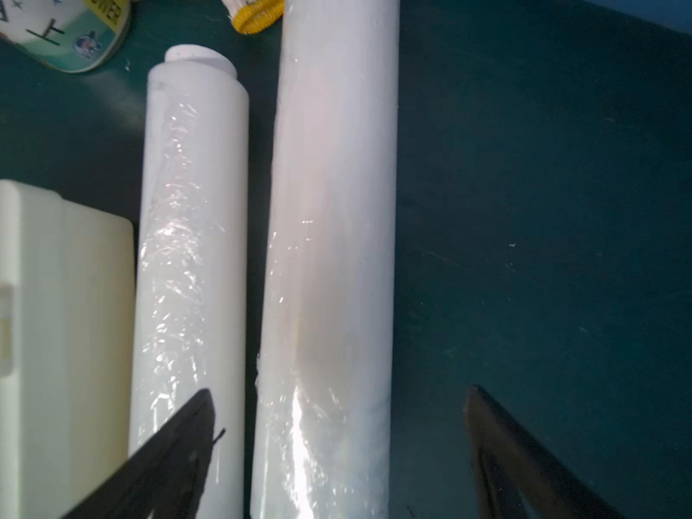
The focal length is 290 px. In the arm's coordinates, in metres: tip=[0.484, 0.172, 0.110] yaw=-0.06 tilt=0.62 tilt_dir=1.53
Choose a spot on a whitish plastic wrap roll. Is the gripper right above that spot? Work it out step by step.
Whitish plastic wrap roll: pixel (321, 433)
Going straight down, the gripper lands at: (335, 383)
Error right in the image ~ -0.005 m
Error up in the image ~ -0.019 m
Image right, in the arm's axes = (cos(yaw), sin(yaw)) = (cos(-0.06), sin(-0.06)) = (0.998, -0.060)
Image up, in the arm's axes = (-sin(yaw), cos(yaw)) = (0.060, 0.998)
Move = error right * image right + error up * image up = -0.005 * (0.998, -0.060) + (-0.019) * (0.060, 0.998) = (-0.006, -0.019) m
New position = tip + move = (0.484, 0.172) + (-0.006, -0.019) = (0.478, 0.153) m
Distance to move = sqrt((-0.006)**2 + (-0.019)**2) = 0.01992 m
Lined up (within 0.02 m)? 0.01992 < 0.02, so yes
